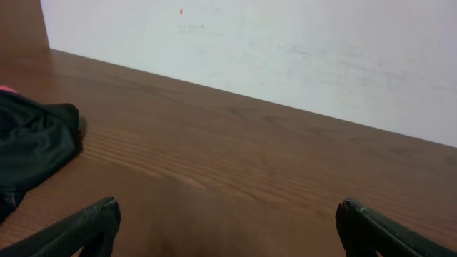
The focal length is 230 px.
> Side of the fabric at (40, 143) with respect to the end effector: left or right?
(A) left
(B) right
(A)
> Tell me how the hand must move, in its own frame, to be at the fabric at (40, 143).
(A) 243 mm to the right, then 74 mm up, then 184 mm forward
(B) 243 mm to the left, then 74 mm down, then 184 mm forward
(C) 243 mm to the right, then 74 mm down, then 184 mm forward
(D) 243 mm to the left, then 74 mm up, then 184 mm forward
(B)
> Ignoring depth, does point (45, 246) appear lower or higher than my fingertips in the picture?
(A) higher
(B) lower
(B)
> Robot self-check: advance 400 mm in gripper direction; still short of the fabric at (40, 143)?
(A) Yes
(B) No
(B)
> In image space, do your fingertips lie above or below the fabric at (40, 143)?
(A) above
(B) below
(B)
